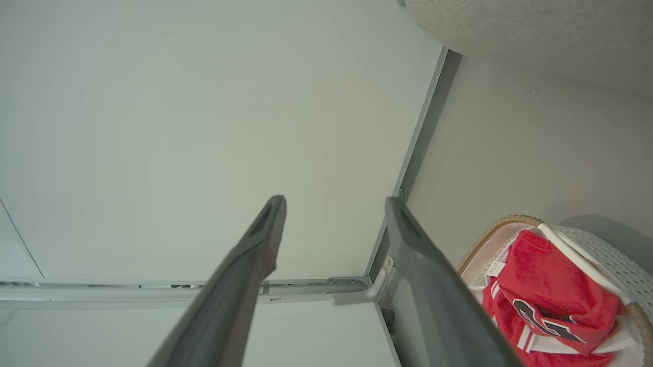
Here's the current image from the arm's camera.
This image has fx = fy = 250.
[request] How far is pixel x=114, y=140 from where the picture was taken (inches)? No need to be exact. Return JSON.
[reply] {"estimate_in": 24}
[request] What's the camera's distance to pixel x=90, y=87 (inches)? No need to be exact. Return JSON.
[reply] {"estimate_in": 22}
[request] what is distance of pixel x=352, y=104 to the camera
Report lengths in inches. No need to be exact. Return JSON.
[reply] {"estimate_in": 26}
